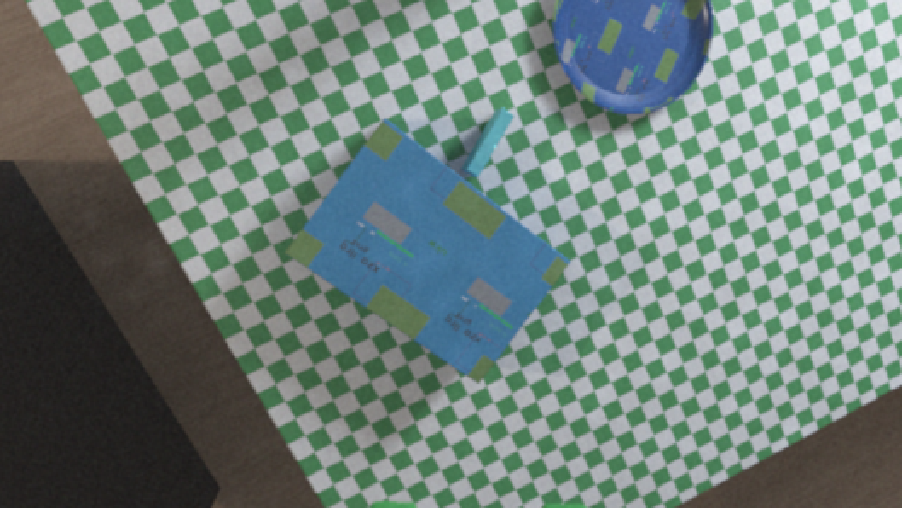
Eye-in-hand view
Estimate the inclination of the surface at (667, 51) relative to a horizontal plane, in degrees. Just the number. 0
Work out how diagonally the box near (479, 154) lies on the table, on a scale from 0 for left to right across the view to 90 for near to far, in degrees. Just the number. 59
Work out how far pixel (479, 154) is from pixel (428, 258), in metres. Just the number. 0.087
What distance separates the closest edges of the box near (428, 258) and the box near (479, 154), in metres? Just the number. 0.008
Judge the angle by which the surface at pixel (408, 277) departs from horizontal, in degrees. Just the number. 0
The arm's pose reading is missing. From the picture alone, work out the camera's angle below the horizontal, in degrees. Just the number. 79
